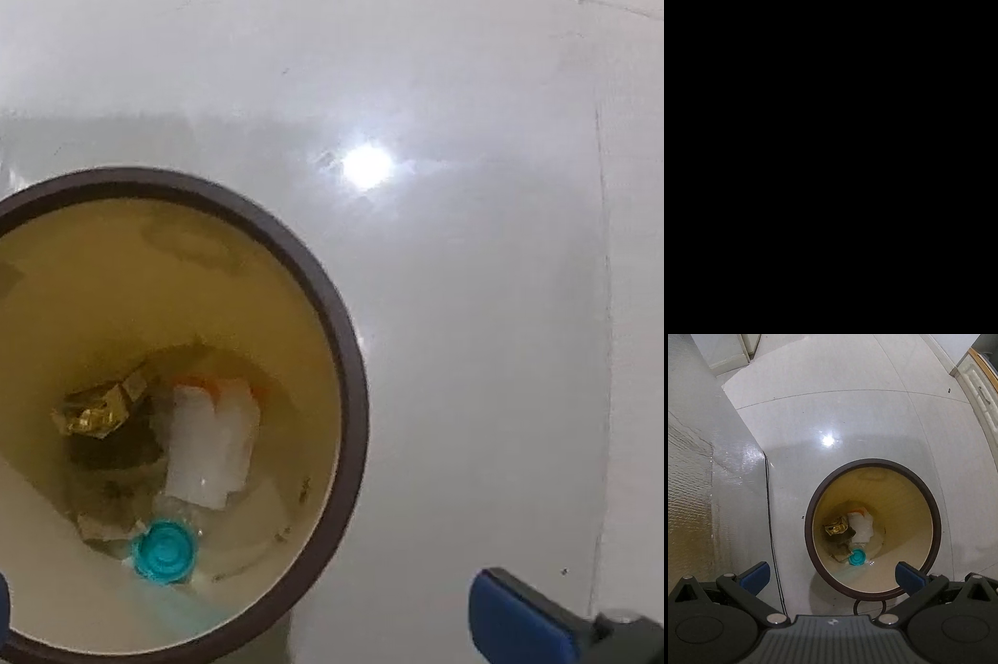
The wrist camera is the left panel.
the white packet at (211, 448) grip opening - 7.0 cm.
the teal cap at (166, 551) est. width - 5.7 cm.
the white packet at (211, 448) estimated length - 9.9 cm.
